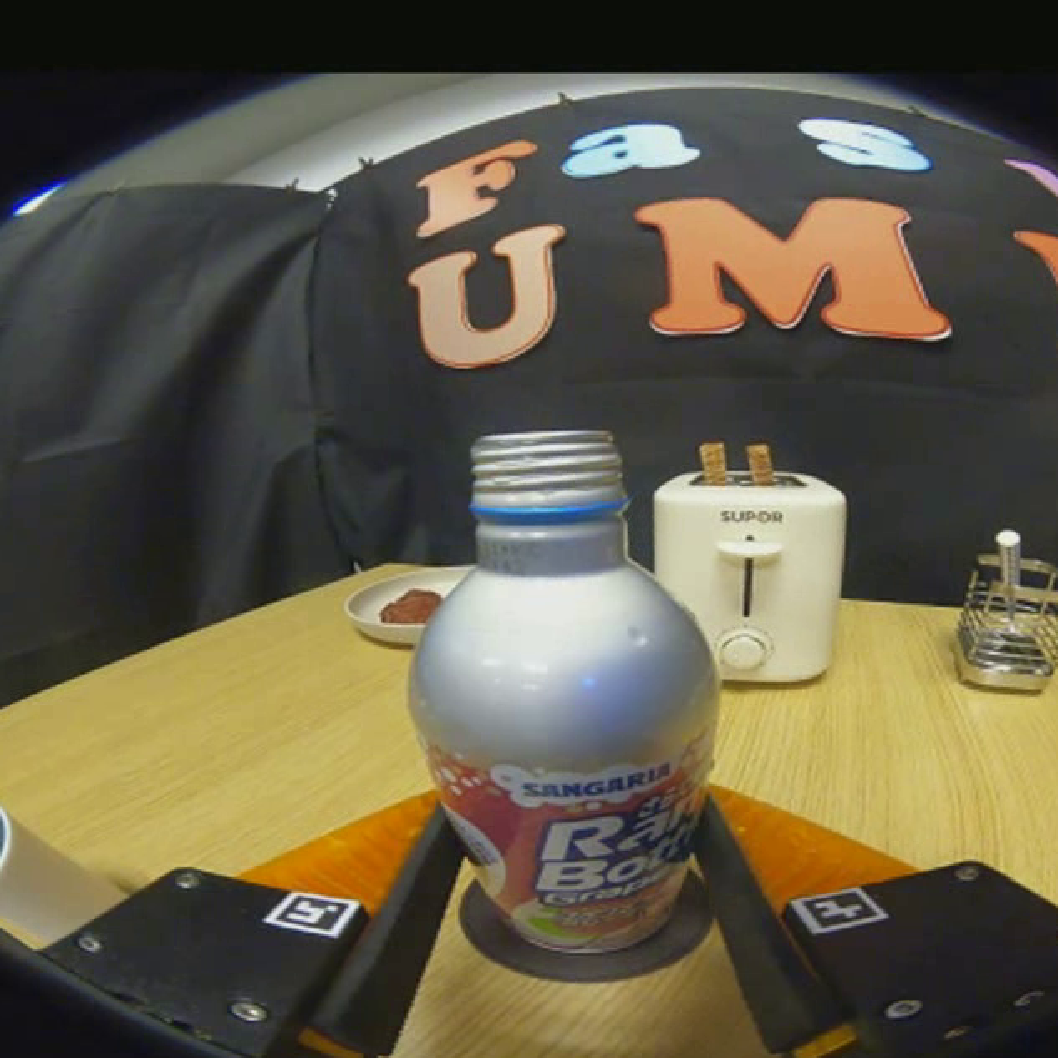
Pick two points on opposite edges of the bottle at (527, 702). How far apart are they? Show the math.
Actual size ≈ 6.1 cm
Opposite edges: (421, 742), (705, 638)
Size in pixels = √((705 − 421)² + (742 − 638)²) = 302 px
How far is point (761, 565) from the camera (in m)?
0.34
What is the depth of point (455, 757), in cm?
10.0
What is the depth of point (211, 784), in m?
0.28
